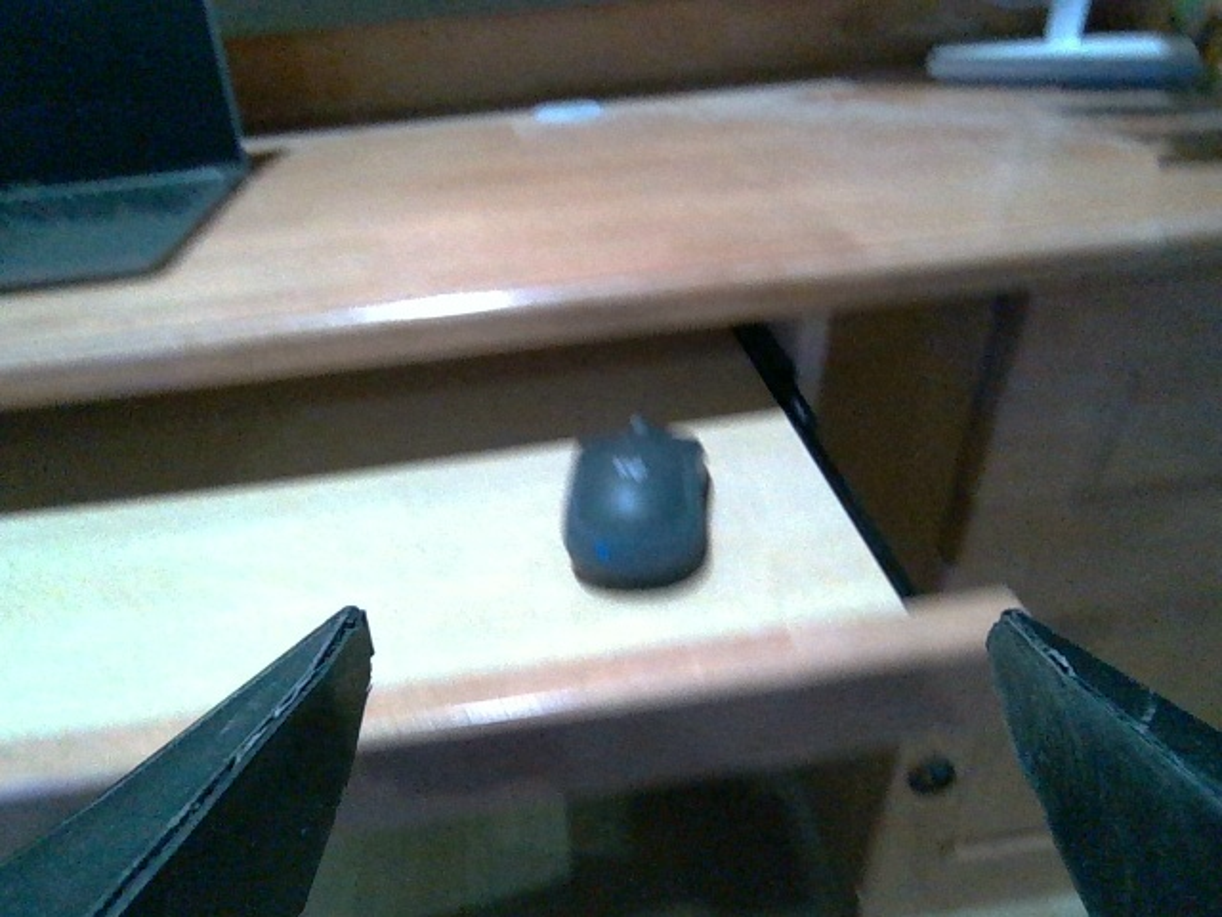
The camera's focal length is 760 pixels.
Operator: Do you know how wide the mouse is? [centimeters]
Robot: 5.5
